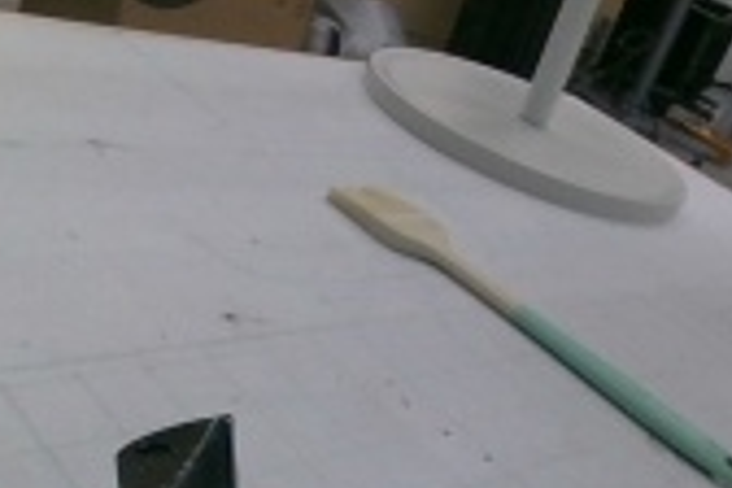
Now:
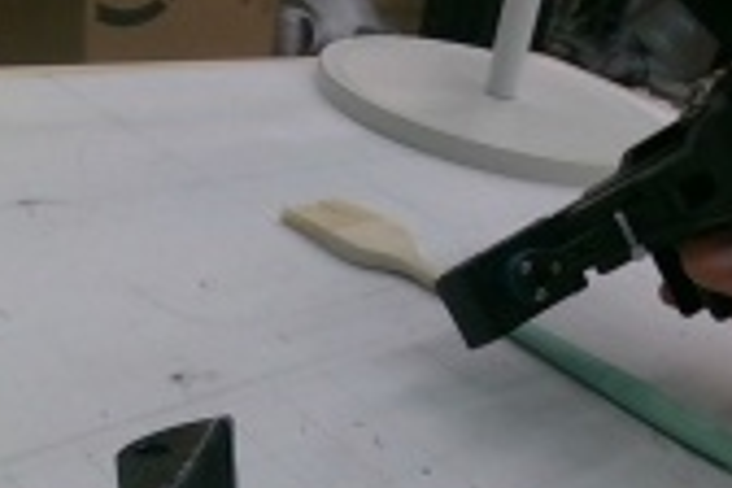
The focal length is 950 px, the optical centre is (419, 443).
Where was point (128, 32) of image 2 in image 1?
[163, 14]
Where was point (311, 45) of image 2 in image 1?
[340, 53]
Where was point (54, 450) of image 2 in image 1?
[118, 359]
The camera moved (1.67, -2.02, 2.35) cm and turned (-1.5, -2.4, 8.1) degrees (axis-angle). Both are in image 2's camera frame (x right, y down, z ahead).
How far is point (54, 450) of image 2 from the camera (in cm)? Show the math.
Match in image 1: (118, 359)
Lens distortion: small
Corrected for the turn = (118, 359) rotated by (1.5, 2.4, -8.1) degrees = (150, 375)
Disparity in x = 150 − 54 = 96 px
Pixels from centre = 150 − 419 = -269 px
Depth = (focal length × move right − pixels from centre × move ahead) / disparity = (950 × 1.67 − (-269) × 2.35) / 96 = (1586.5 − (-632.15)) / 96 = 2218.65 / 96 = 23.1 cm
